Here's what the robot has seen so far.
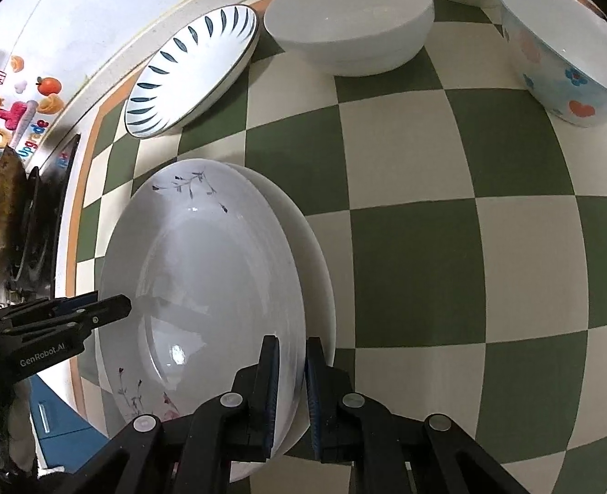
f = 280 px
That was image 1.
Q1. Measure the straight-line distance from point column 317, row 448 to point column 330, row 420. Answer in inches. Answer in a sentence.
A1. The 3D distance between point column 317, row 448 and point column 330, row 420 comes to 0.4 inches.

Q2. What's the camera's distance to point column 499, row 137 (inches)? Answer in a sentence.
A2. Point column 499, row 137 lies at roughly 5.3 inches from the camera.

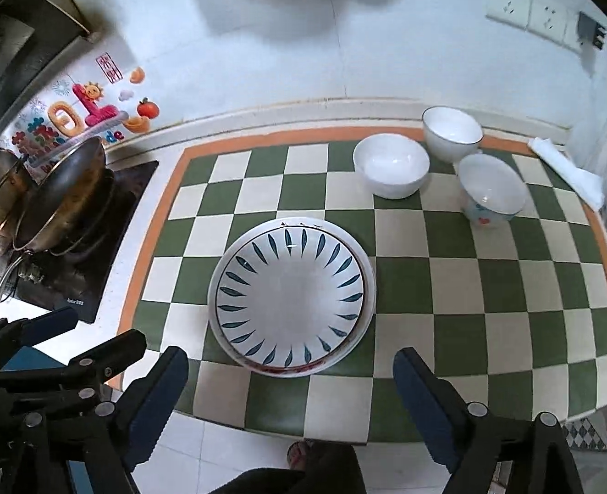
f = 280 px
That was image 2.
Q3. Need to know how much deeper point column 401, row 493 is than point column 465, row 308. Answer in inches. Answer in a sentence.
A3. Point column 401, row 493 sits deeper in the scene than point column 465, row 308, by 15.4 inches.

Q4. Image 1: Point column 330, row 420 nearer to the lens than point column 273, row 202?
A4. Yes.

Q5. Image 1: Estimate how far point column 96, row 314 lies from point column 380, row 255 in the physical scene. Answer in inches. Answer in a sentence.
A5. The estimated distance from point column 96, row 314 to point column 380, row 255 is 7.6 inches.

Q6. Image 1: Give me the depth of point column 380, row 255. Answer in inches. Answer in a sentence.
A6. Point column 380, row 255 lies at roughly 6.0 inches from the camera.

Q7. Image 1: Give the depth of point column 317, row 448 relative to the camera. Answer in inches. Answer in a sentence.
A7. From the look of it, point column 317, row 448 is 2.5 inches from the camera.

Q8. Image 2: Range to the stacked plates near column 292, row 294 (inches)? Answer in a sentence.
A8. The stacked plates near column 292, row 294 have a depth from the camera of 13.6 inches.

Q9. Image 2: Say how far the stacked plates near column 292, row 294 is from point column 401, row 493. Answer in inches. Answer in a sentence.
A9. Point column 401, row 493 lies at a distance from the stacked plates near column 292, row 294 of about 39.2 inches.

